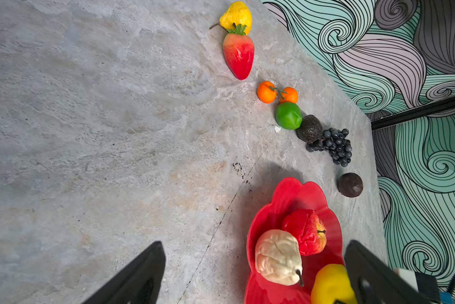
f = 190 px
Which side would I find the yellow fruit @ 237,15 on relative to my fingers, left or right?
I'm going with left.
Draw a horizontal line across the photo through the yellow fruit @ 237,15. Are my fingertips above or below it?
The fingertips appear below the yellow fruit @ 237,15 in the photo.
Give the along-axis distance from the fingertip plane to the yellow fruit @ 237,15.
That'd be 343 mm.
